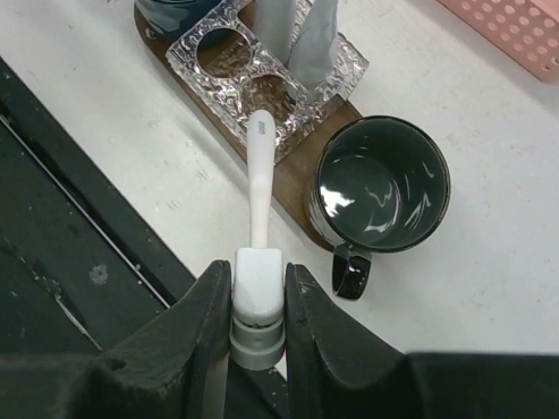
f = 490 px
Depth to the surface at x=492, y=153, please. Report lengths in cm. About 44.9cm.
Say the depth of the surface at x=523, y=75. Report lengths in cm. Roughly 45.8cm.
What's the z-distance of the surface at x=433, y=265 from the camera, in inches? The depth is 17.1in.
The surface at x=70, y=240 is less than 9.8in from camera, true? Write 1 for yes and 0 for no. 0
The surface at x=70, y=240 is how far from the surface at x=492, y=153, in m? ~0.382m
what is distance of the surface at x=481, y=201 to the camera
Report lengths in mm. I'd say 444mm.
